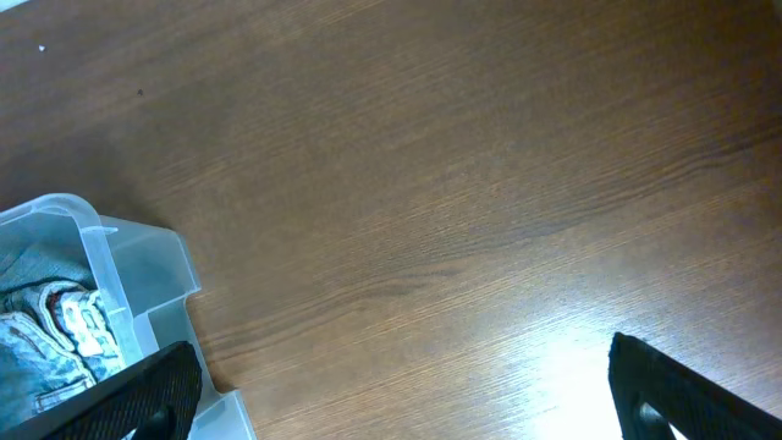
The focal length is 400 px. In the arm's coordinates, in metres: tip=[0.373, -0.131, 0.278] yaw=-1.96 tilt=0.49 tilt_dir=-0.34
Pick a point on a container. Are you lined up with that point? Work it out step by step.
Container: pixel (135, 254)
Going straight down, the gripper lands at: (396, 274)
Gap right in the image ≈ -0.193 m
Gap up in the image ≈ 0.019 m
Image right, in the arm's axes = (cos(yaw), sin(yaw)) = (cos(-1.96), sin(-1.96)) = (-0.379, -0.925)
Image up, in the arm's axes = (-sin(yaw), cos(yaw)) = (0.925, -0.379)
Move = gap right × image right + gap up × image up = -0.193 × (-0.379, -0.925) + 0.019 × (0.925, -0.379) = (0.091, 0.171) m
Goal = tip + move = (0.373, -0.131) + (0.091, 0.171) = (0.464, 0.040) m
Length of the move = √(0.091² + 0.171²) = 0.194 m
Lined up (within 0.02 m)? 0.194 ≥ 0.02, so no
